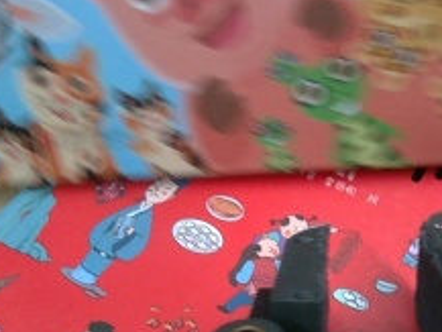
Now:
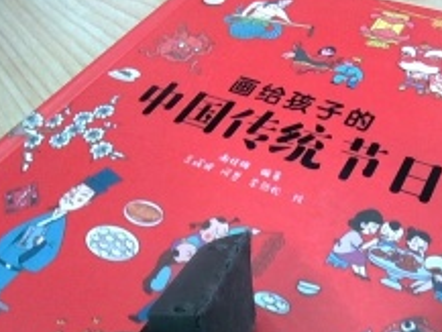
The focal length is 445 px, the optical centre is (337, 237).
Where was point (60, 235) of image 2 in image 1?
[148, 226]
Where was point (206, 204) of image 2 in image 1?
[284, 202]
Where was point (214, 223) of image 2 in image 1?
[293, 220]
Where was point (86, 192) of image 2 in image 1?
[170, 186]
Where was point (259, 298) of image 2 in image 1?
[339, 294]
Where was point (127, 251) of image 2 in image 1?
[212, 244]
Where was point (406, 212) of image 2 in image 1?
out of view
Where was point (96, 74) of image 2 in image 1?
hidden
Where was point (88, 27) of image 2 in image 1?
hidden
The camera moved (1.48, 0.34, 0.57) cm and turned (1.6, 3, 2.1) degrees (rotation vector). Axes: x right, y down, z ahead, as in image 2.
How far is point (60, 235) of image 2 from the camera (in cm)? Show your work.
In image 1: (148, 226)
Lens distortion: small
Corrected for the turn = (148, 226) rotated by (-1.6, -3, -2.1) degrees = (120, 246)
Shift in x = 120 - 60 = 60 px
Pixels from centre = 120 - 337 = -217 px
Depth = (focal length · move right - pixels from centre · move ahead) / shift = (445 · 1.48 - (-217) · 0.57) / 60 = (658.6 - (-123.69)) / 60 = 782.29 / 60 = 13.0 cm
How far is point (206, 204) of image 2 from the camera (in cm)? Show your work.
In image 1: (284, 202)
Lens distortion: small
Corrected for the turn = (284, 202) rotated by (-1.6, -3, -2.1) degrees = (259, 217)
Shift in x = 259 - 206 = 53 px
Pixels from centre = 259 - 337 = -78 px
Depth = (focal length · move right - pixels from centre · move ahead) / shift = (445 · 1.48 - (-78) · 0.57) / 53 = (658.6 - (-44.46)) / 53 = 703.06 / 53 = 13.3 cm
